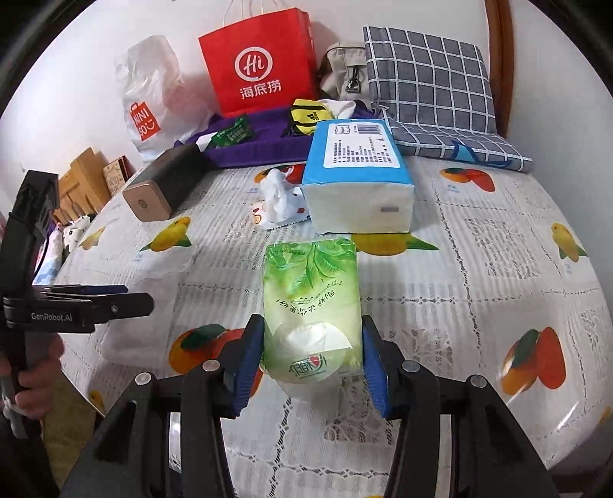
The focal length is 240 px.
- the point at column 153, row 167 z-depth: 0.27 metres
- the point at column 282, row 109–the green tissue pack at column 312, row 303 distance: 0.47 metres
- the point at column 324, row 420 z distance from camera: 0.12 metres
- depth excess of the point at column 368, row 272 over the point at column 313, row 362: 0.08 metres
